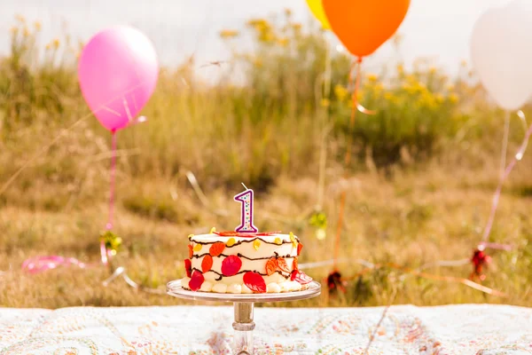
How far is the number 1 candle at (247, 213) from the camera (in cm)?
285.9
